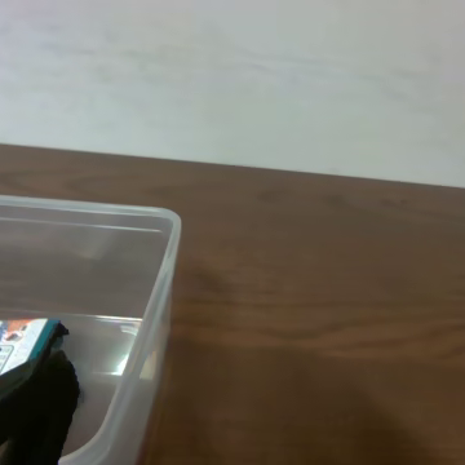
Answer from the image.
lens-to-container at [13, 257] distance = 30.6 cm.
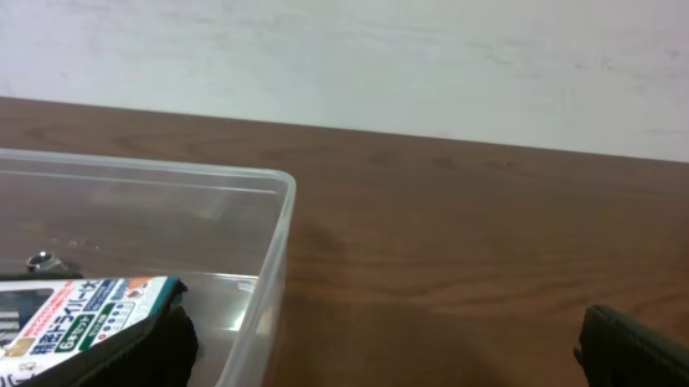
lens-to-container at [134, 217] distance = 30.6 cm.
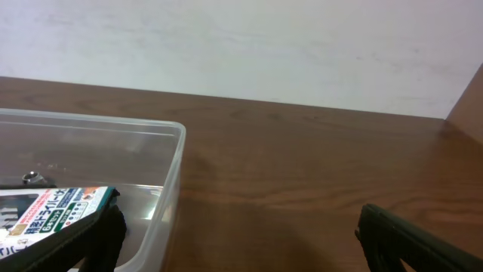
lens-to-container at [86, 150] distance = 30.6 cm.
